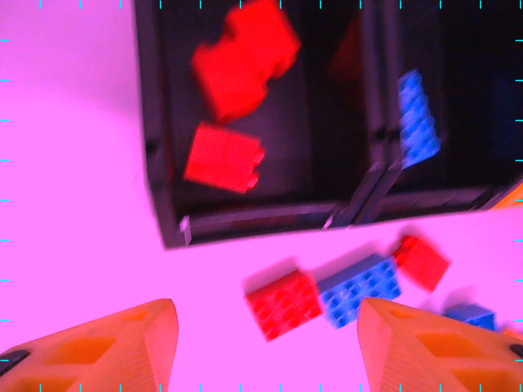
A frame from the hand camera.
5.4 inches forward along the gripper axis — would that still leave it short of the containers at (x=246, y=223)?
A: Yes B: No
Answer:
B
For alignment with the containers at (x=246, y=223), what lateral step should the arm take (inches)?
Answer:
0.5 inches left
